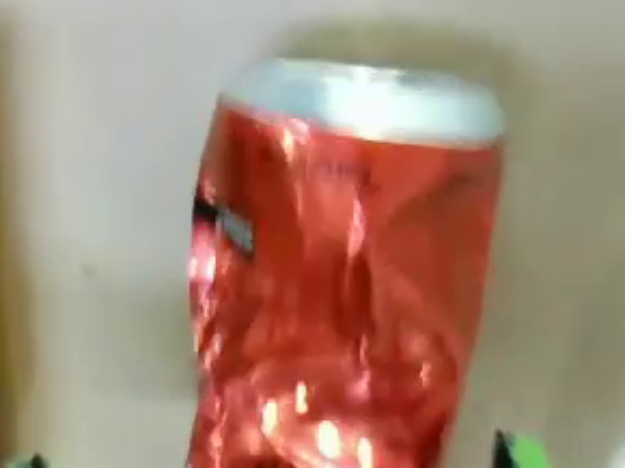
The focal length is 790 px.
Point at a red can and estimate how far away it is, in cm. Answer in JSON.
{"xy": [348, 184], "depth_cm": 13.3}
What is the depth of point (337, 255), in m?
0.137
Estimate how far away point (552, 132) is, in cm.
14.8
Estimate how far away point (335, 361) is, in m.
0.142
